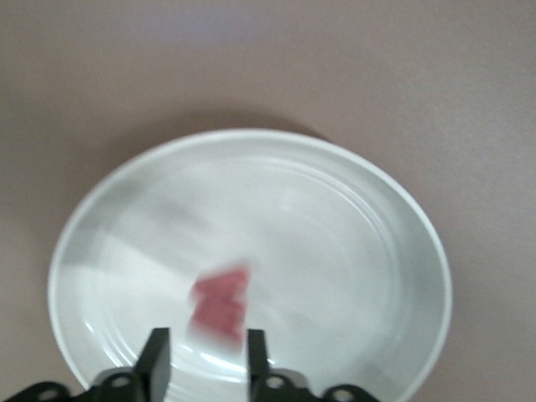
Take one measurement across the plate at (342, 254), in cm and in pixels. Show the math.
True size ≈ 19.2 cm
Edge pixels: (55, 334), (436, 234)
Size in the image = √((436 - 55)² + (334 - 234)²) = 394 px
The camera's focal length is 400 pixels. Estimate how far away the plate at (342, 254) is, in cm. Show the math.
Depth = focal length · true size / size in the image = 400 · 19.2 / 394 = 19.5 cm
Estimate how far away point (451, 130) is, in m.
0.182
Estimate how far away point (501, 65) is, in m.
0.171
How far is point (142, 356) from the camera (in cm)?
13.5
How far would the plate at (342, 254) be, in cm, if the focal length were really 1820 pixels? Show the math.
Depth = focal length · true size / size in the image = 1820 · 19.2 / 394 = 88.7 cm
